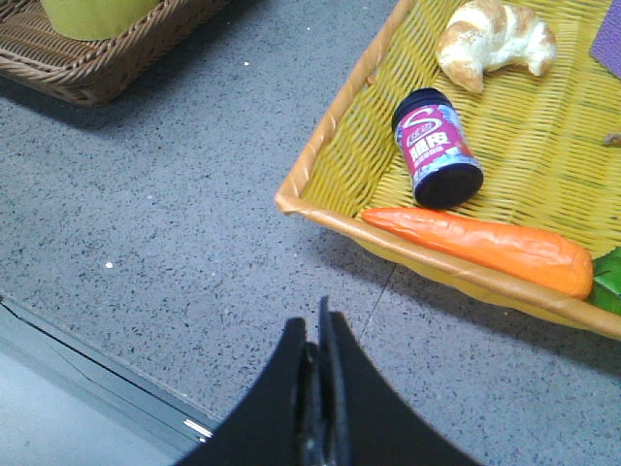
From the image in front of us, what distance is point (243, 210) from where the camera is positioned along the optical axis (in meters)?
0.362

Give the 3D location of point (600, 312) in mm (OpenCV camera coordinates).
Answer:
(144, 44, 237)

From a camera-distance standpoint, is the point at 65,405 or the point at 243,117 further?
the point at 65,405

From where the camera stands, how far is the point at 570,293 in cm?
27.4

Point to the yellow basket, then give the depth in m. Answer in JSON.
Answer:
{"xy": [334, 155], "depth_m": 0.323}

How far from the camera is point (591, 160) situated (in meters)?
0.377

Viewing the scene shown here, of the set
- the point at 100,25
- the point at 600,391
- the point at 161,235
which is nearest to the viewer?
the point at 600,391

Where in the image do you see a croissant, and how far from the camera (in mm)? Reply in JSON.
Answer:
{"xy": [495, 39], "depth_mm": 409}

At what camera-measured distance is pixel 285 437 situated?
67 mm

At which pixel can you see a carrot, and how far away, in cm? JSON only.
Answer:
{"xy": [481, 244], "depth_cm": 29.3}

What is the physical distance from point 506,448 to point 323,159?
19.7 centimetres

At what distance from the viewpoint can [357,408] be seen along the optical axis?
7.4cm

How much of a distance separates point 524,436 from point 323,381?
0.224 m

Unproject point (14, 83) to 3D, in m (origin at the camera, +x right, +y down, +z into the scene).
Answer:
(-0.278, -0.130, 0.456)

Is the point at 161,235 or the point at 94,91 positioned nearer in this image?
the point at 161,235

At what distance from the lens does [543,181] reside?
14.33 inches

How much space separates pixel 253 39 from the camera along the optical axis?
0.495 m

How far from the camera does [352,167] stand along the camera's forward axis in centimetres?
33.8

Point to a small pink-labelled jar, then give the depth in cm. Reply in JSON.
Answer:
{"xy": [437, 151], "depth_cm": 32.1}

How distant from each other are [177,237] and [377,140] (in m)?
0.167

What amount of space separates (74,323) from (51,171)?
0.473 feet
